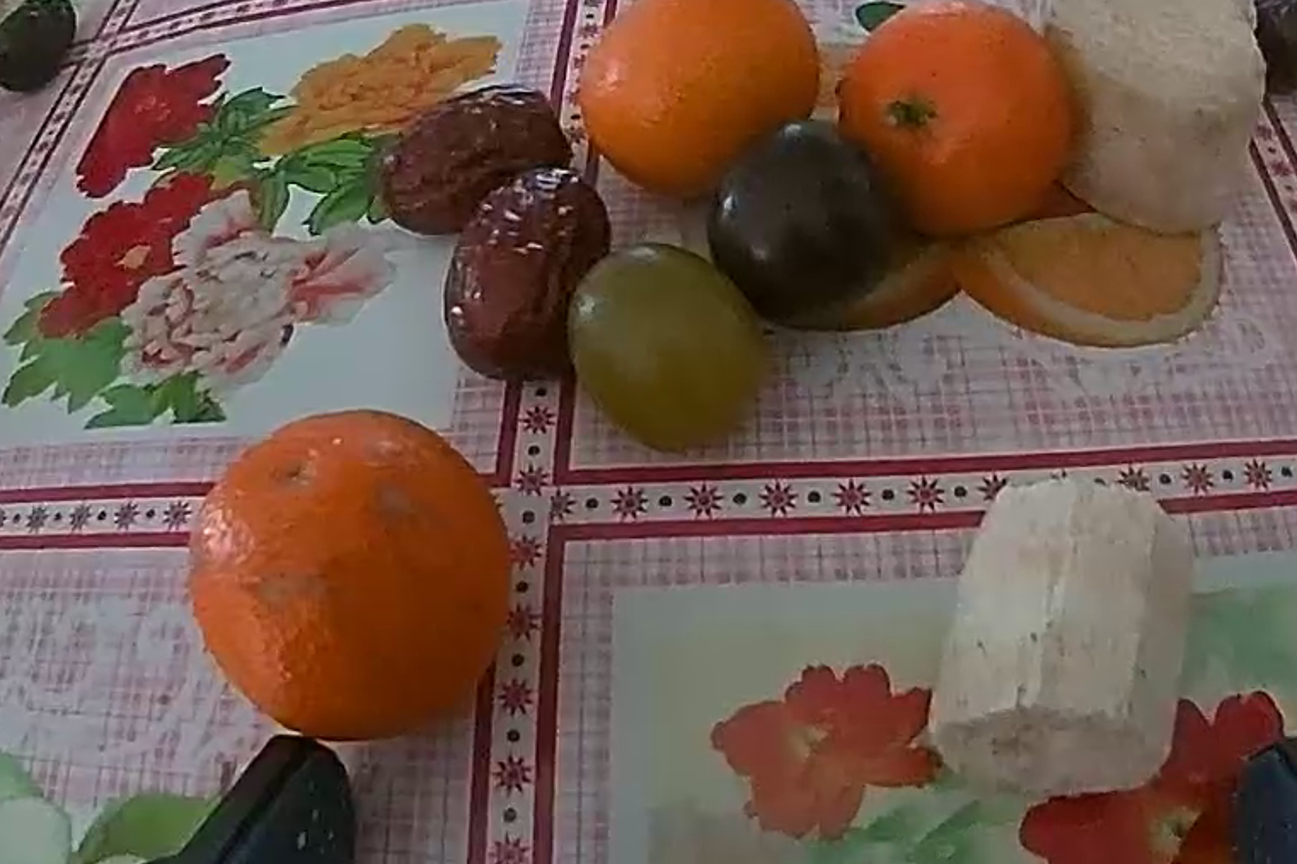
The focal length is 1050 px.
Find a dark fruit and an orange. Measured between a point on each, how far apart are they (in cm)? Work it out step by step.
Dark fruit: at (803, 208), depth ≈ 12.9 cm
Orange: at (348, 547), depth ≈ 9.6 cm
Difference in the image plane ≈ 6.0 cm
Depth difference = 12.9 − 9.6 = 3.3 cm
Distance = √(difference in the image plane² + depth difference²) = √(6.0² + 3.3²) = 6.8 cm
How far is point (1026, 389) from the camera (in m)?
0.141
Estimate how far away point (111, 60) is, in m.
0.187
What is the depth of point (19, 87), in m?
0.181
